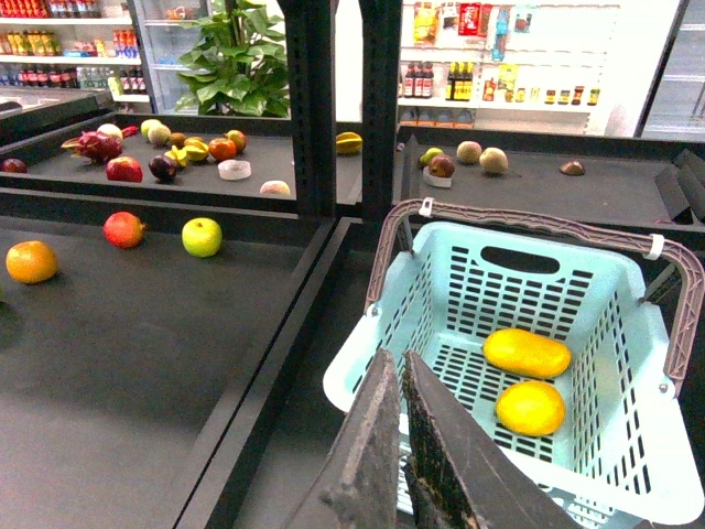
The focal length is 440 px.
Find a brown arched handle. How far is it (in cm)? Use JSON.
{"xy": [528, 224], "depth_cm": 40.8}
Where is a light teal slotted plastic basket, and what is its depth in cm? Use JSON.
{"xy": [440, 289], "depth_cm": 68.9}
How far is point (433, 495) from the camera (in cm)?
7.3
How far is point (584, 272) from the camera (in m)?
0.59
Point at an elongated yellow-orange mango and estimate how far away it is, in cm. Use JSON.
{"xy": [528, 354], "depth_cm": 61.6}
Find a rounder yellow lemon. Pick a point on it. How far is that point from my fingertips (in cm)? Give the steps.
Where the fingertips would meet: at (389, 363), depth ≈ 10.2 cm
Rounder yellow lemon: at (530, 407), depth ≈ 54.4 cm
Forward = object depth − fingertip depth = 54.4 − 10.2 = 44.2 cm
Right of the fingertips ≈ 21.4 cm
Down from the fingertips ≈ 14.8 cm
Straight-line distance = √(forward² + right² + down²) = √(44.2² + 21.4² + 14.8²) = 51.3 cm
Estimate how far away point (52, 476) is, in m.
0.50
